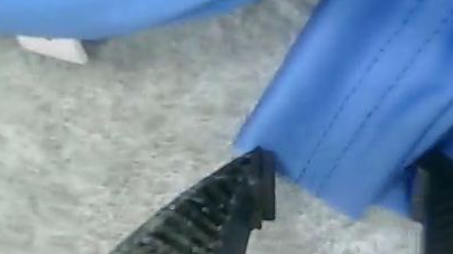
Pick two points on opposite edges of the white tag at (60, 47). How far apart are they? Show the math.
Real size ≈ 1.6 cm
Edges: (17, 37), (87, 54)
Apparent size = √((87 - 17)² + (54 - 37)²) = 72 px
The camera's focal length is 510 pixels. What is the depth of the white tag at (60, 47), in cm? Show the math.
Distance from the camera = focal length × real size / apparent size = 510 × 1.6 / 72 = 11.3 cm
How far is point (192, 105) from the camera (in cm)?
12.3
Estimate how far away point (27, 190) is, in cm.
13.3
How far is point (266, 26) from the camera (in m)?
0.116
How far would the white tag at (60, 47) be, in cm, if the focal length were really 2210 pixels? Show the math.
Distance from the camera = focal length × real size / apparent size = 2210 × 1.6 / 72 = 49.1 cm
